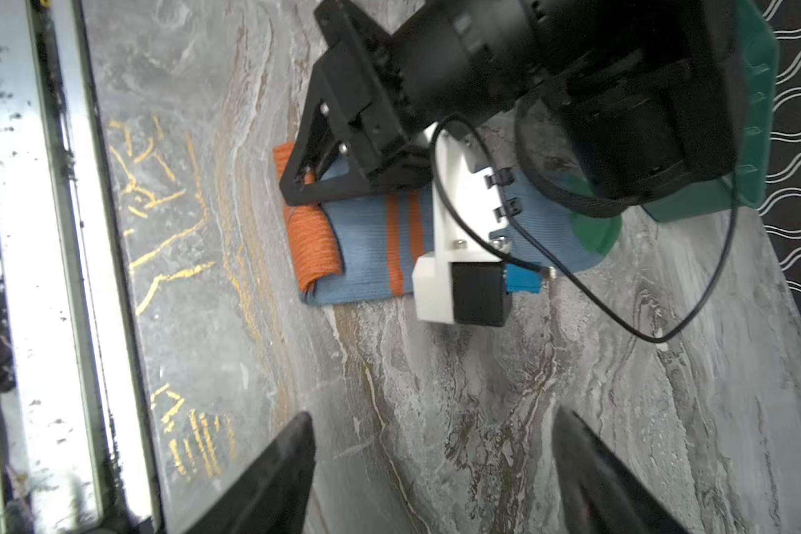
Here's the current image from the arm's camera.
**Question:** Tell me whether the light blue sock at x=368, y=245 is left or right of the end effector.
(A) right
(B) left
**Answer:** B

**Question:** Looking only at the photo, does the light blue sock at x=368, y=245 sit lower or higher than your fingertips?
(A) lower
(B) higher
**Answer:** B

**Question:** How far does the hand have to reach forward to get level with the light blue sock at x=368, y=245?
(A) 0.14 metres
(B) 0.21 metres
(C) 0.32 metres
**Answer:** A

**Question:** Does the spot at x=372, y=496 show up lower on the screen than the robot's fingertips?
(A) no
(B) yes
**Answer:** B

